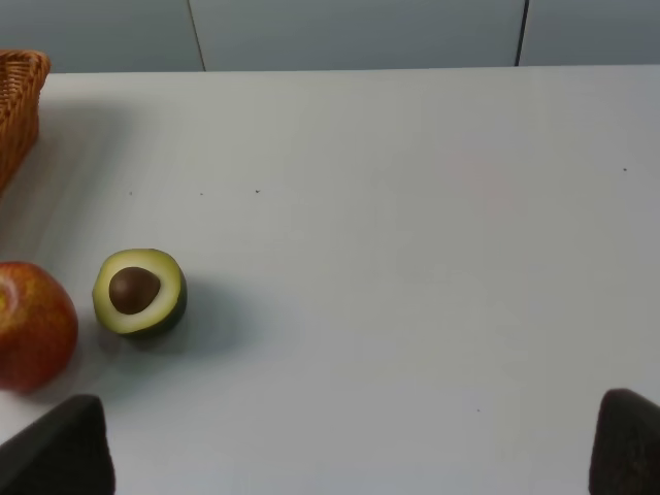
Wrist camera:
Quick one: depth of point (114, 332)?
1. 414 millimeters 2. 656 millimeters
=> 1
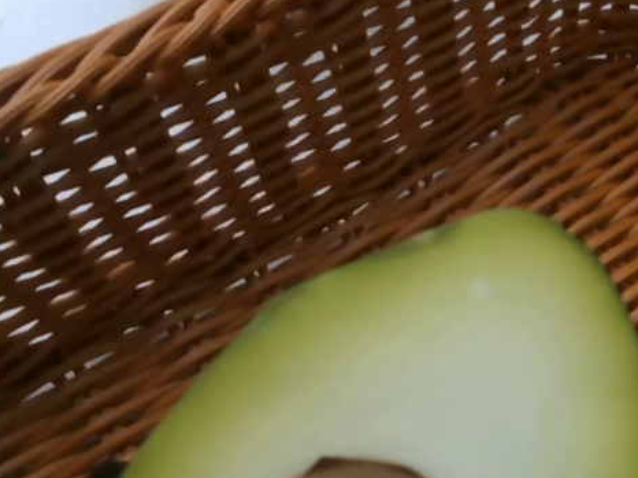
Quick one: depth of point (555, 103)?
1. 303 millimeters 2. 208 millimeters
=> 2
